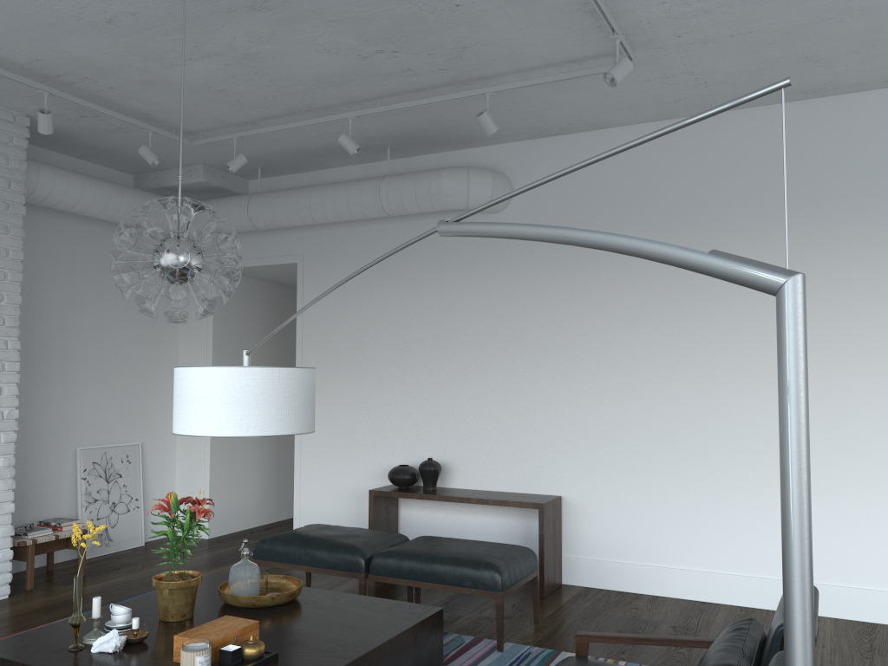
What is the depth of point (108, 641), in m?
2.880
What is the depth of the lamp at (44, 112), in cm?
459.0
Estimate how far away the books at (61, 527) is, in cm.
565.6
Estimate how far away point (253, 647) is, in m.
2.760
